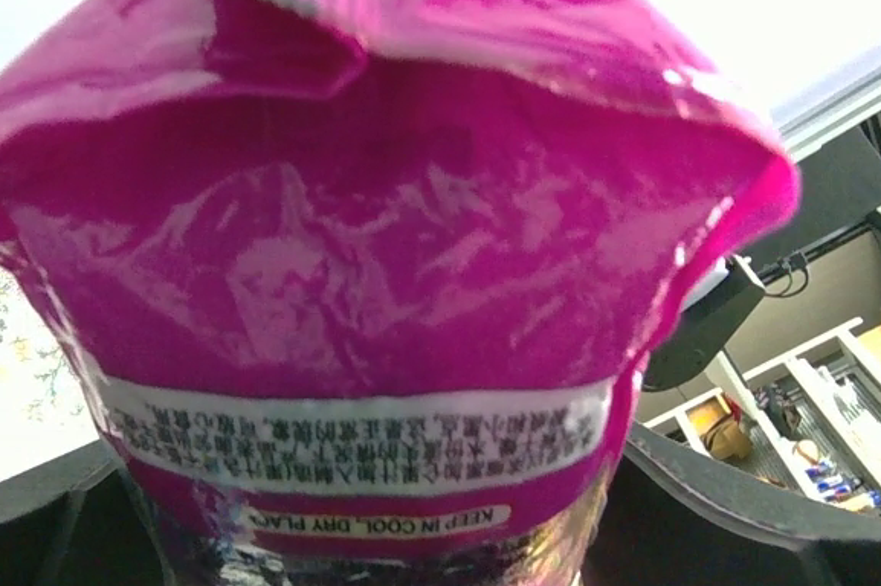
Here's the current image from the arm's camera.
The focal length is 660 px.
The distance from the fingertips to the magenta bag at (359, 179) is 0.098 m.
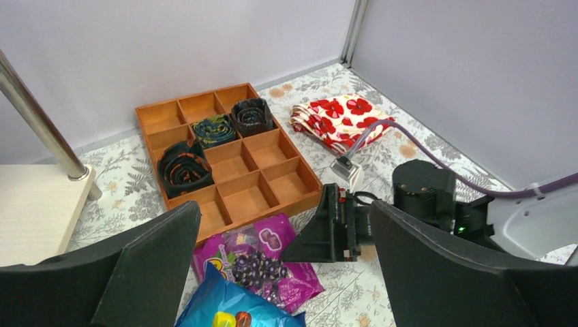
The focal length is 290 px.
The distance from the fingertips to the magenta bag at (243, 250) is 0.294 m.
